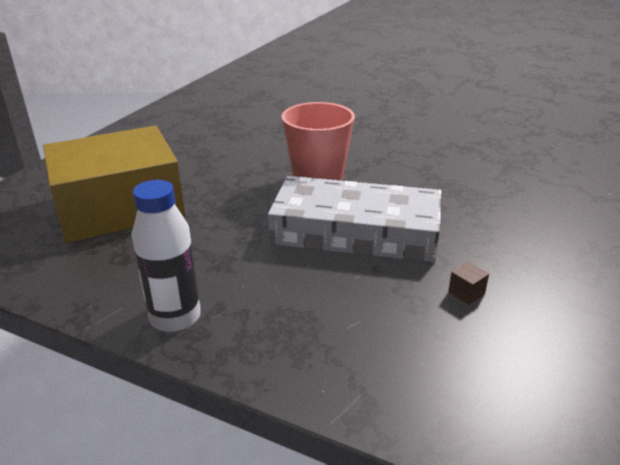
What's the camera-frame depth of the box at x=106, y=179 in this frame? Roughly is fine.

60 centimetres

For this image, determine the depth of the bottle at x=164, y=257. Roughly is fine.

46 centimetres

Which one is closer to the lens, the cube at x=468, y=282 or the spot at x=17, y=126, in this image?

the cube at x=468, y=282

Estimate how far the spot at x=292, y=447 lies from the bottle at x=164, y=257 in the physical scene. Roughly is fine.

18 centimetres

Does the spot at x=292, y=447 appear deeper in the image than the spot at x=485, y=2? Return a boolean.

false

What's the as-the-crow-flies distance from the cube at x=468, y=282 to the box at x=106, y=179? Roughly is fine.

37 centimetres

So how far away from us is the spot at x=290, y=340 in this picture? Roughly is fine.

49 centimetres

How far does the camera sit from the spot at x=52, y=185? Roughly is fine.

58 centimetres

